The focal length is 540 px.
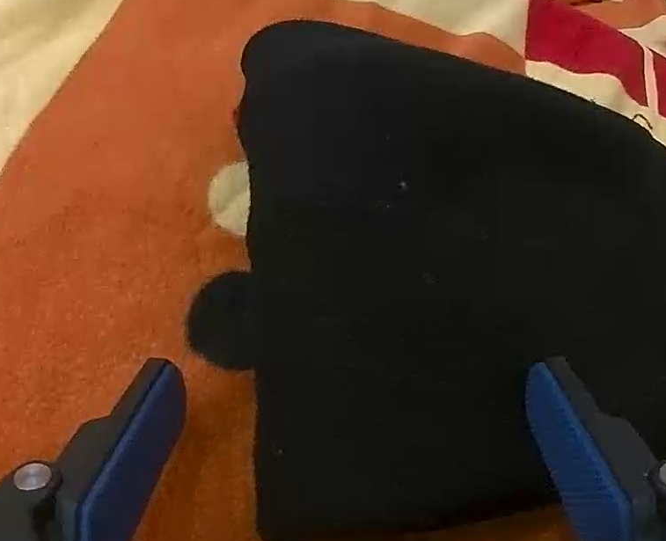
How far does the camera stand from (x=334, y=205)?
0.431 feet

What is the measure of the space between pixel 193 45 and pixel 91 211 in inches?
4.30

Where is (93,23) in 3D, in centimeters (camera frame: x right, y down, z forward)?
(-11.3, -11.2, 21.7)

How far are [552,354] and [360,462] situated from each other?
2.31 inches

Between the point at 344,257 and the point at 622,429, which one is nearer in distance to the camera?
the point at 622,429

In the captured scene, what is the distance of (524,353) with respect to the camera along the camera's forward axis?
13.0cm

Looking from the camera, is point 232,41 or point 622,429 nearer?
point 622,429

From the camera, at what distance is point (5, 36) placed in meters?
0.19

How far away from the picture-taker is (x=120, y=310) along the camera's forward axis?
14.2 cm

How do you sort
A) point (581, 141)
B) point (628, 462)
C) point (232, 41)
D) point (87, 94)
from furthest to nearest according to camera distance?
point (232, 41)
point (87, 94)
point (581, 141)
point (628, 462)

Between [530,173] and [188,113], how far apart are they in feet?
0.43

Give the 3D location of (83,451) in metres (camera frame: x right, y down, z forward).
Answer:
(-0.043, 0.032, 0.083)

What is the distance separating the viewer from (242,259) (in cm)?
16.8

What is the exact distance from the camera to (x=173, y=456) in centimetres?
12.3

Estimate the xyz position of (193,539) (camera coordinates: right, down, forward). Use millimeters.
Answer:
(-32, 62, 111)

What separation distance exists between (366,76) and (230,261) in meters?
0.07

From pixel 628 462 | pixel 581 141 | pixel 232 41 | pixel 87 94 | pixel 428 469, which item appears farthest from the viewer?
pixel 232 41

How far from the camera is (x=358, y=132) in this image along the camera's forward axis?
0.14 meters

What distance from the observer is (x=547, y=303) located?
0.14m

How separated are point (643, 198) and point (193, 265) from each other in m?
0.16

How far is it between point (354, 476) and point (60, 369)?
78mm

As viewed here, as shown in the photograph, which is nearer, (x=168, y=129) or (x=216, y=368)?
(x=216, y=368)

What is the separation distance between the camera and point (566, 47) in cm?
32.6
